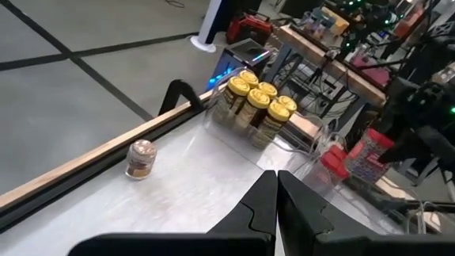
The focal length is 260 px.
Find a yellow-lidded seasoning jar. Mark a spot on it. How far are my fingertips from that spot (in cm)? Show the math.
Where the fingertips would meet: pixel (278, 183), depth ~ 11.0 cm
Yellow-lidded seasoning jar: pixel (257, 101), depth ~ 54.0 cm
Ahead = object depth - fingertip depth = 54.0 - 11.0 = 43.0 cm
Right of the fingertips ~ -0.4 cm
Down from the fingertips ~ -9.6 cm
Total distance = sqrt(ahead**2 + right**2 + down**2) = sqrt(43.0**2 + (-0.4)**2 + (-9.6)**2) = 44.1 cm
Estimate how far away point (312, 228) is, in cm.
6.1
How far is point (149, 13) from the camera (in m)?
2.870
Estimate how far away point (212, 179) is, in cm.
48.2
